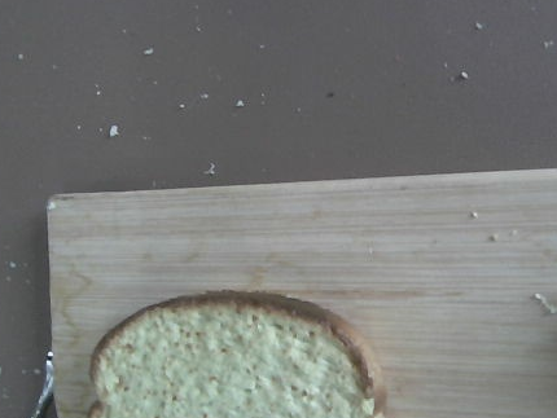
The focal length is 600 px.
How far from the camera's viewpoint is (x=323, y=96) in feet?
0.743

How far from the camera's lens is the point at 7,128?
275 millimetres

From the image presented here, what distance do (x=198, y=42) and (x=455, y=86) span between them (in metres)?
0.104

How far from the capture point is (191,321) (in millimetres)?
206

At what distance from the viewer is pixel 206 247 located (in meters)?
0.224

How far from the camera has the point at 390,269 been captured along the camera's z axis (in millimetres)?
201

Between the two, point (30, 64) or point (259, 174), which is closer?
point (259, 174)

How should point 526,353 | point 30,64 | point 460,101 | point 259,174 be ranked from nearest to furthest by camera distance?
1. point 526,353
2. point 460,101
3. point 259,174
4. point 30,64

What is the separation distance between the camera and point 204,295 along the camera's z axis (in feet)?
0.681

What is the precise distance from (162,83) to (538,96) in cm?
14.6

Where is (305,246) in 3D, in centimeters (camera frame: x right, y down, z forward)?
(0.9, 1.3, 21.1)

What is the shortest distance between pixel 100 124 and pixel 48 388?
0.367 ft

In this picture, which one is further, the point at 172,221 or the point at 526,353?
the point at 172,221

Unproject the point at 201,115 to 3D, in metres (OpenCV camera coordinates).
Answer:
(-0.031, -0.038, 0.243)

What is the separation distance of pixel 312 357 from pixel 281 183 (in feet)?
0.205

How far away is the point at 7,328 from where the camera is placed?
277mm

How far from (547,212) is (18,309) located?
0.731 feet

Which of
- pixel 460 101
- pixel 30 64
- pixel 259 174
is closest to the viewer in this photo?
pixel 460 101

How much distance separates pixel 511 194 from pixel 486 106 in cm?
3.7

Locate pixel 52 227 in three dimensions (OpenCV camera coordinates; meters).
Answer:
(-0.090, 0.007, 0.246)

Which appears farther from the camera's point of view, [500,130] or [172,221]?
[172,221]

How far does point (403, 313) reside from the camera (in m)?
0.200

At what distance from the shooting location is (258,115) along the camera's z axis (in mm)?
235
